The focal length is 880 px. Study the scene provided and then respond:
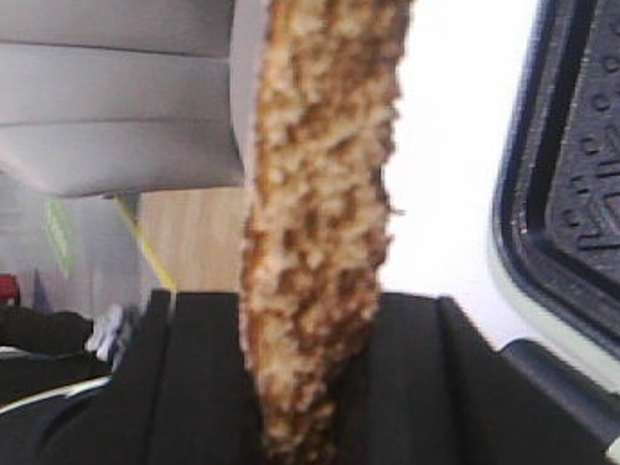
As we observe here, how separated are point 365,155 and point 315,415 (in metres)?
0.029

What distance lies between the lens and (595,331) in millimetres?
270

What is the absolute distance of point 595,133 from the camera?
0.278 m

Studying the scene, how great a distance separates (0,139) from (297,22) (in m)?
1.328

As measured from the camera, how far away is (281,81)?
0.287 ft

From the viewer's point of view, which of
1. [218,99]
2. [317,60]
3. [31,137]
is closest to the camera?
[317,60]

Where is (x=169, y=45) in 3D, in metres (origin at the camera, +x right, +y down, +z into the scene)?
(-0.231, -0.307, 1.428)

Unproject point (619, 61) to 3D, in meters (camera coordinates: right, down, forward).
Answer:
(0.094, -0.052, 0.268)

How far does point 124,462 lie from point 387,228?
3.5cm

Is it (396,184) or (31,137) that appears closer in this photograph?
(396,184)

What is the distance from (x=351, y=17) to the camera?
86 millimetres

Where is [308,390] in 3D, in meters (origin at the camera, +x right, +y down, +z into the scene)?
(0.000, 0.017, 0.097)

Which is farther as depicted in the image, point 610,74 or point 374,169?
point 610,74

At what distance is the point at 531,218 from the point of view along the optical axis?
0.984 feet

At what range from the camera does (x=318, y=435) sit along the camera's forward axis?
99 mm

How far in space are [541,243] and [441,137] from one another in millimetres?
143

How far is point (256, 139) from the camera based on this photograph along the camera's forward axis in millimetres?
92

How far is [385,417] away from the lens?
93 millimetres

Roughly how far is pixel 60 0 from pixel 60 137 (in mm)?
214

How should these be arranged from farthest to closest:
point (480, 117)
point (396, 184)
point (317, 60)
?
point (396, 184)
point (480, 117)
point (317, 60)

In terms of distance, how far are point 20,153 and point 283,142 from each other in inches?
51.23

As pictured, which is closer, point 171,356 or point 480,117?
point 171,356

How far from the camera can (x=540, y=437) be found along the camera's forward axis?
0.085 m
